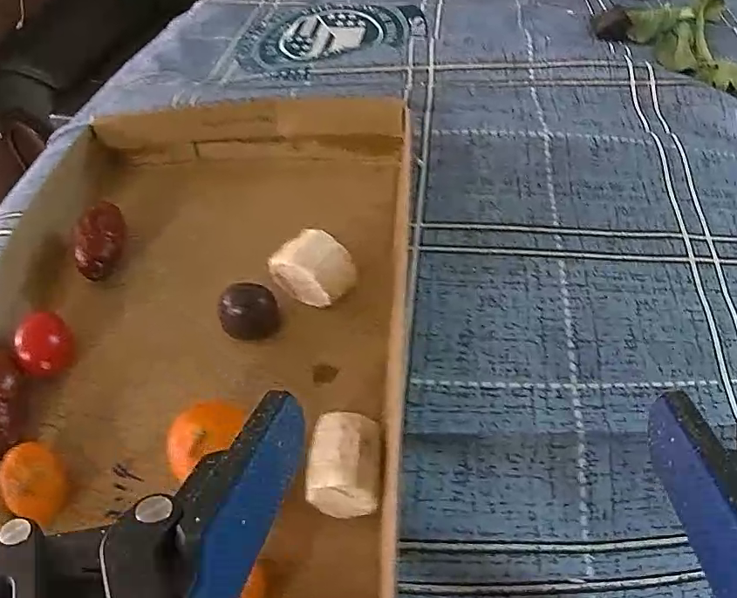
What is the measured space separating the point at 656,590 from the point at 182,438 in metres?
0.171

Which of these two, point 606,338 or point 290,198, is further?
point 290,198

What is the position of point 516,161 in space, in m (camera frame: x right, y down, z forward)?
(0.082, -0.077, 0.285)

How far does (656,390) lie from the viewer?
0.648 ft

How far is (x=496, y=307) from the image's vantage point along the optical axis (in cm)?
23.2

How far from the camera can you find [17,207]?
29.9 centimetres

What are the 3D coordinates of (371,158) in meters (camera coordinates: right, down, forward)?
(0.001, -0.077, 0.291)

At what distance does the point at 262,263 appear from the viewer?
0.835 feet

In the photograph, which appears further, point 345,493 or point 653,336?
point 653,336

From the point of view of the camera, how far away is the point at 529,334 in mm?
222

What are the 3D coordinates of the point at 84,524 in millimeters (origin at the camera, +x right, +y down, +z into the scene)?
(-119, 91, 182)

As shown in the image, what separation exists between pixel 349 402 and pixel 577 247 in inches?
5.24

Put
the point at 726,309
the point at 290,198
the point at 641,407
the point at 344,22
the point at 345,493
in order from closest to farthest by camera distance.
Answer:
the point at 345,493 < the point at 641,407 < the point at 726,309 < the point at 290,198 < the point at 344,22

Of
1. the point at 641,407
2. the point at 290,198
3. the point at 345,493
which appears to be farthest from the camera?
the point at 290,198

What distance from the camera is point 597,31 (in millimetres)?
368

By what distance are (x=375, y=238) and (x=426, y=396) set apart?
0.085 m

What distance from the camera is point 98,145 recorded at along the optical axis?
0.981ft

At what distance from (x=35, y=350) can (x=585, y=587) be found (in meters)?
0.240

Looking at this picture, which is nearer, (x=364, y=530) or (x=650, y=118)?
(x=364, y=530)

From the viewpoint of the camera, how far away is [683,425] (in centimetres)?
8.8

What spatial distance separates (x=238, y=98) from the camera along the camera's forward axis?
1.131ft

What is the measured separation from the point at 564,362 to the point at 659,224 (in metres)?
0.103

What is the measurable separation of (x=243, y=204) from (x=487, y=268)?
0.436 ft
